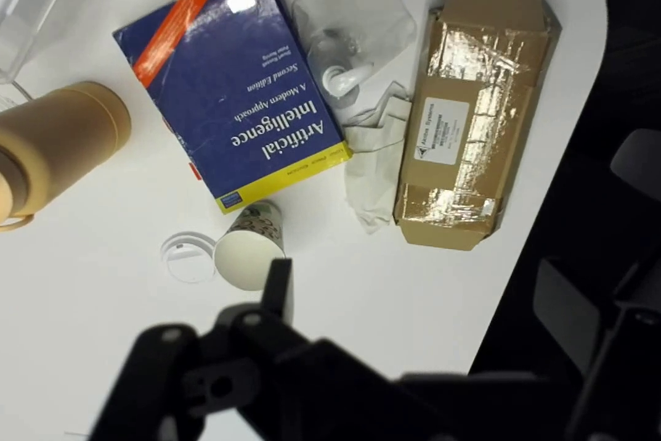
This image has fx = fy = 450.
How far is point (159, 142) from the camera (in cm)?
59.4
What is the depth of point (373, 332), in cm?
75.3
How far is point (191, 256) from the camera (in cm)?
65.8
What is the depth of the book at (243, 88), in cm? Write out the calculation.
Actual size ≈ 18.1 cm
Edges: (167, 125), (305, 60)
Apparent size = √((305 - 167)² + (125 - 60)²) = 153 px
Depth = focal length · actual size / apparent size = 450 · 18.1 / 153 = 53.2 cm
